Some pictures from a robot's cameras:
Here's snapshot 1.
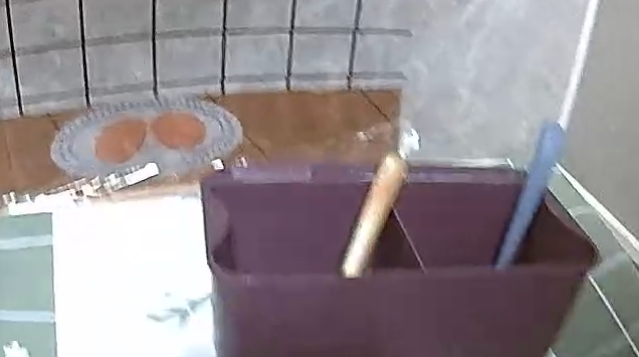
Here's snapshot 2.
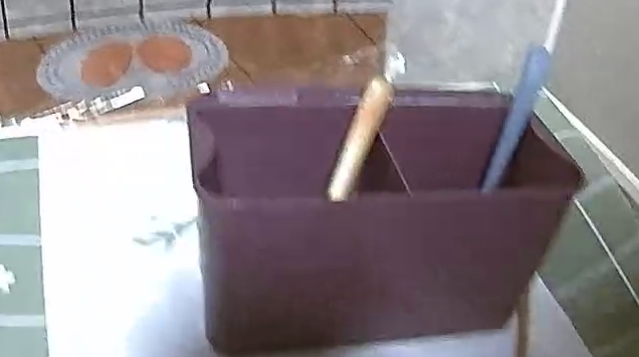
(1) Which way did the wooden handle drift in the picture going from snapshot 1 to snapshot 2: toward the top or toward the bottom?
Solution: toward the top
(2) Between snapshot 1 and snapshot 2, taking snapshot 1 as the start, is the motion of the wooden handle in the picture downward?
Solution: no
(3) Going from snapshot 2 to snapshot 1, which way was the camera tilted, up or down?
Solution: up
